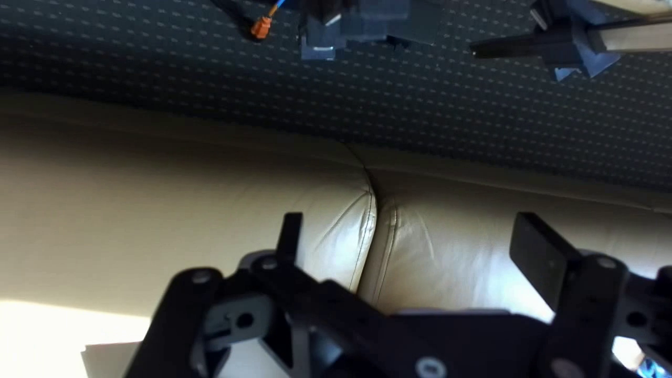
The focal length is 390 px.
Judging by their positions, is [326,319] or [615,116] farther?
[615,116]

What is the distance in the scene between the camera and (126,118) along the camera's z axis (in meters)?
0.522

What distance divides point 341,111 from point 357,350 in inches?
31.93

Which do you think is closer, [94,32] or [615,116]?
[94,32]

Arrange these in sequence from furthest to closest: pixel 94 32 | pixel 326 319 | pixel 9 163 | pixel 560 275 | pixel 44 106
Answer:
pixel 94 32
pixel 44 106
pixel 9 163
pixel 560 275
pixel 326 319

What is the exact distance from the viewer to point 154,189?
0.441 metres

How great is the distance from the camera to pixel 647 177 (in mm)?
1019

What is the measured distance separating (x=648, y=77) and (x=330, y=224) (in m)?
0.935

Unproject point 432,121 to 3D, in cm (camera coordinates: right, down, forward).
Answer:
(21.9, -15.9, 89.6)

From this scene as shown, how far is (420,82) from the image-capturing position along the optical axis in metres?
0.866

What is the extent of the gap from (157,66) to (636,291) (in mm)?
850

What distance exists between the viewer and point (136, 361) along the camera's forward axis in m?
0.080

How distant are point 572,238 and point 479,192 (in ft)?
0.473

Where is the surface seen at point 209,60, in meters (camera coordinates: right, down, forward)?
(-0.266, -0.265, 0.791)

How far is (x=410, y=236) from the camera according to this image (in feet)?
1.673

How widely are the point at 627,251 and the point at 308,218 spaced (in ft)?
1.527

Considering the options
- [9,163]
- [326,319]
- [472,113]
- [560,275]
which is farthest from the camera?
[472,113]

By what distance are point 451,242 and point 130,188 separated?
1.323 ft

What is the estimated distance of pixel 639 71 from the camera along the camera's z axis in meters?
0.924

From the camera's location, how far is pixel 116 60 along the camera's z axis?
75.9 centimetres

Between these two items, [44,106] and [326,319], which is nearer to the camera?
[326,319]

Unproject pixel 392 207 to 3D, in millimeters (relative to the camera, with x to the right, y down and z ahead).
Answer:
(71, 23, 504)

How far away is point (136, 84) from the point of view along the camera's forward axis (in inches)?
30.60
